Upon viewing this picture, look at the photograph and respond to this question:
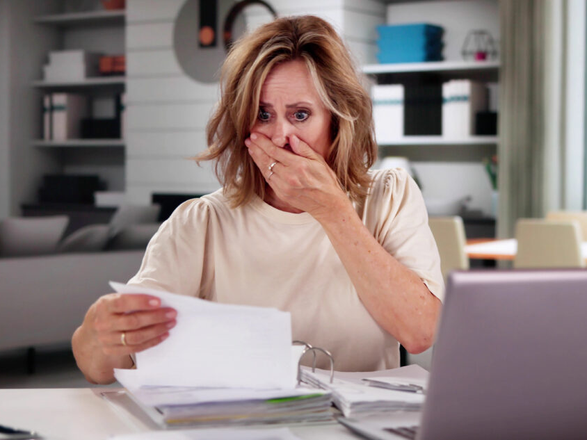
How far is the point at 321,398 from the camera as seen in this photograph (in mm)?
1056

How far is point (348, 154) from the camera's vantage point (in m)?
1.46

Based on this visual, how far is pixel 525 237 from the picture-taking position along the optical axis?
4.20 m

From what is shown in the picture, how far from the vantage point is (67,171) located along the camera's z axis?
7.69 metres

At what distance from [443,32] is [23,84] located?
11.8 feet

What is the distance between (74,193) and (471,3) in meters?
3.48

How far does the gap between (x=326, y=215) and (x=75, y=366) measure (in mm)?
3335

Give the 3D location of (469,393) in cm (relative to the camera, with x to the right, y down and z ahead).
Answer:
(16, 16, 79)

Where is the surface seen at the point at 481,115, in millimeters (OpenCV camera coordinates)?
(1216, -679, 5622)

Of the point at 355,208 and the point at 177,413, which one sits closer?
the point at 177,413

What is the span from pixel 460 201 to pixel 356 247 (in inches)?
175

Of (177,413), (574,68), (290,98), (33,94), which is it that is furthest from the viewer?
(33,94)

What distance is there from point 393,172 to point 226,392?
0.65m

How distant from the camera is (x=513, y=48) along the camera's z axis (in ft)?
18.1

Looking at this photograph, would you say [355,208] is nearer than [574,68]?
Yes

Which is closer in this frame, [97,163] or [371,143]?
[371,143]

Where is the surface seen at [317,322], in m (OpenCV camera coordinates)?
(0.04, 0.17, 1.43)

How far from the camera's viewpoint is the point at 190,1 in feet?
20.5

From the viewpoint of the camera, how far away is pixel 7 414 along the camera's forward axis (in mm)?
1106

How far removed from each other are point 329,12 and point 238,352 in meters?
4.80

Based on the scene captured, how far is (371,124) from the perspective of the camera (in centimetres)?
154

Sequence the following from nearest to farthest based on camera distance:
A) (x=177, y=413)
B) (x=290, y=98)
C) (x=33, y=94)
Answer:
(x=177, y=413) < (x=290, y=98) < (x=33, y=94)

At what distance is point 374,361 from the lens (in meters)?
1.44
